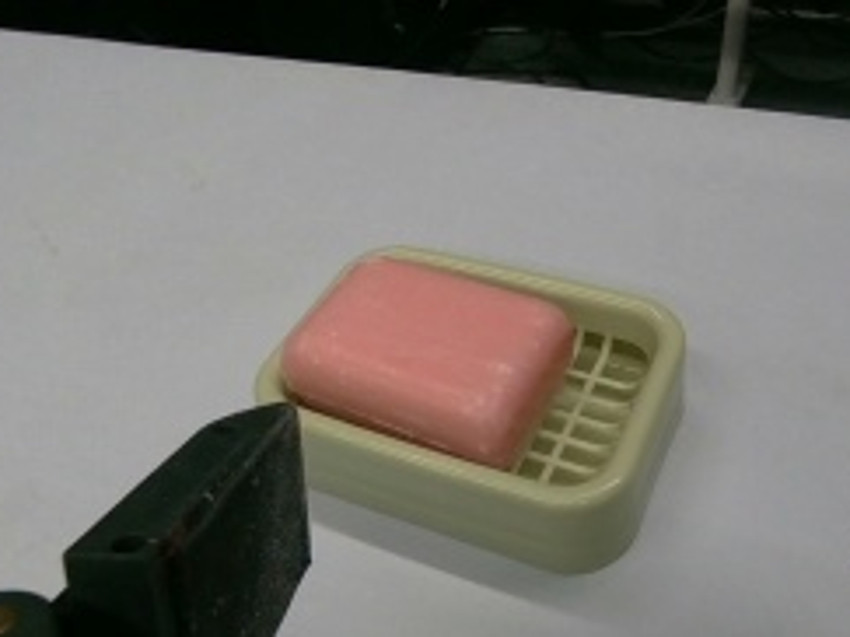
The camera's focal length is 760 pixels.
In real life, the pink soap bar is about eight centimetres long.
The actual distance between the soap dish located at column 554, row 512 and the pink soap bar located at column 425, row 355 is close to six centimetres.
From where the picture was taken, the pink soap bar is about twenty-two centimetres away.
